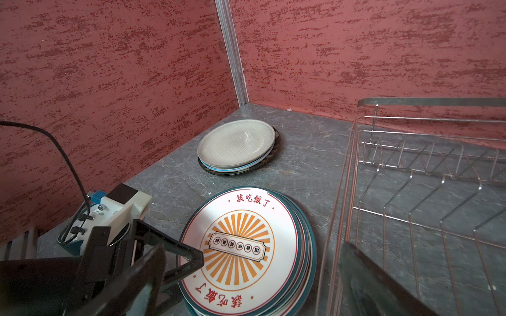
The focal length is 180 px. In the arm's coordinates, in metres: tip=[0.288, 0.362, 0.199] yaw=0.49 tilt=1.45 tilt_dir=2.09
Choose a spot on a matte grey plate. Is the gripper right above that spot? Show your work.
Matte grey plate: pixel (235, 142)
Spot straight below the gripper: below the picture
Error right in the picture ≈ -0.068 m
Error up in the picture ≈ 0.370 m
Picture right, in the arm's axes = (cos(yaw), sin(yaw)) = (cos(0.49), sin(0.49)) = (0.882, 0.471)
Picture up, in the arm's axes = (-sin(yaw), cos(yaw)) = (-0.471, 0.882)
Move = error right × picture right + error up × picture up = -0.068 × (0.882, 0.471) + 0.370 × (-0.471, 0.882) = (-0.234, 0.294) m
Goal = tip + move = (0.288, 0.362) + (-0.234, 0.294) = (0.054, 0.656) m
Length of the move = √((-0.234)² + 0.294²) = 0.376 m
Lined up (within 0.02 m)? 0.376 ≥ 0.02, so no
